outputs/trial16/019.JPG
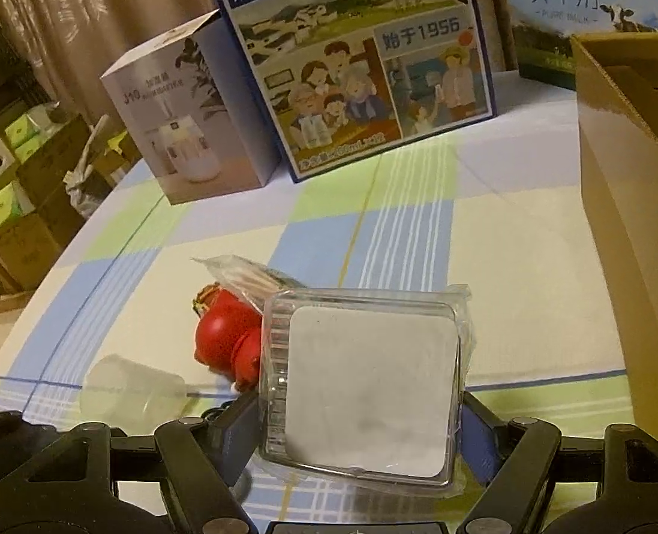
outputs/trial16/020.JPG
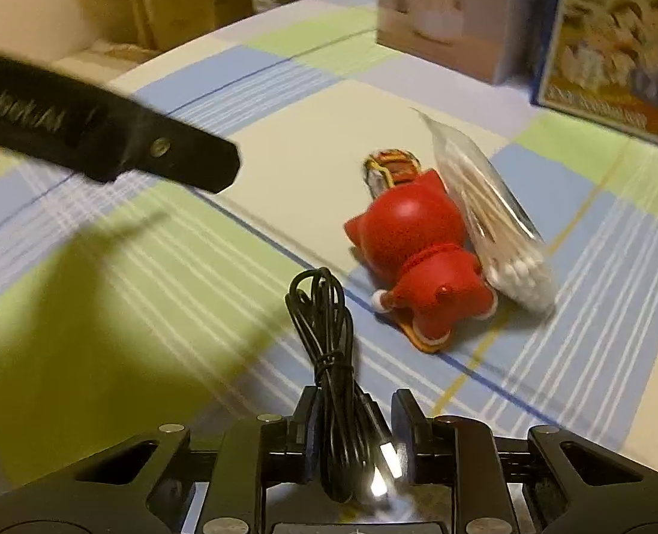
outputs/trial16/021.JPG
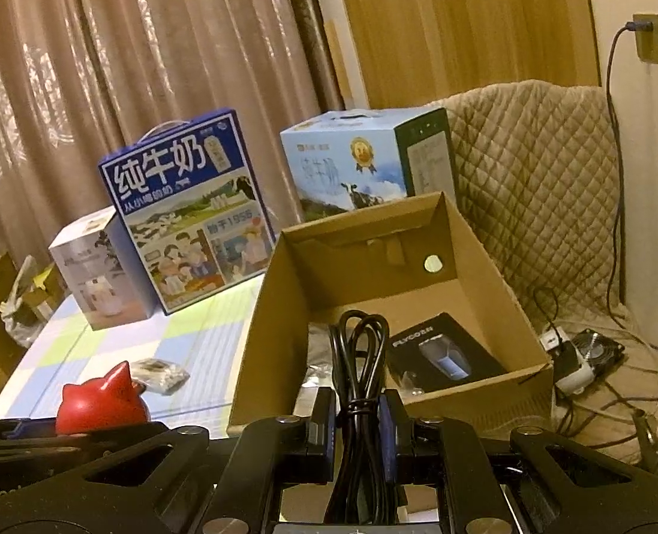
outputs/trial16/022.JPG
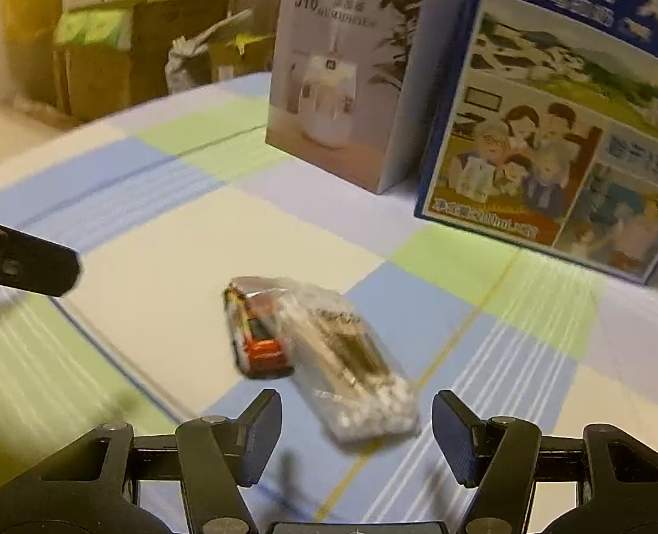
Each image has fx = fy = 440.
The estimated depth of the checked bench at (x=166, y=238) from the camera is 11.5 inches.
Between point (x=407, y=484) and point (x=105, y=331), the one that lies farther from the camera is point (x=105, y=331).
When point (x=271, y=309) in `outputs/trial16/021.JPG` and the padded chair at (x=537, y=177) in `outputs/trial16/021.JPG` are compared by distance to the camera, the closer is point (x=271, y=309) in `outputs/trial16/021.JPG`.
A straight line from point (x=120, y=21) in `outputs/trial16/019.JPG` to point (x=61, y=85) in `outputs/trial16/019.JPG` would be 17.6 inches long.
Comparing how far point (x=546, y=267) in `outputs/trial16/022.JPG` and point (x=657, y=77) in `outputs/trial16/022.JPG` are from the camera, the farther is point (x=546, y=267) in `outputs/trial16/022.JPG`.
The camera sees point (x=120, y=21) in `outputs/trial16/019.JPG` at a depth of 52.4 inches.
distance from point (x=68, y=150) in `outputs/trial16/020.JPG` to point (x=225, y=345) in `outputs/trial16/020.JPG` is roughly 4.4 inches
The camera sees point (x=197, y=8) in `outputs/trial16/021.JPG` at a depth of 55.3 inches.
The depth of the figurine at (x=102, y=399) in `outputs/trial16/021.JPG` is 6.6 inches.
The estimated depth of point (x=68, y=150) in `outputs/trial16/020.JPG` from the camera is 3.6 inches.
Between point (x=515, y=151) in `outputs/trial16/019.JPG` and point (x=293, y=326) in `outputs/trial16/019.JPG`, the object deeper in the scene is point (x=515, y=151) in `outputs/trial16/019.JPG`.
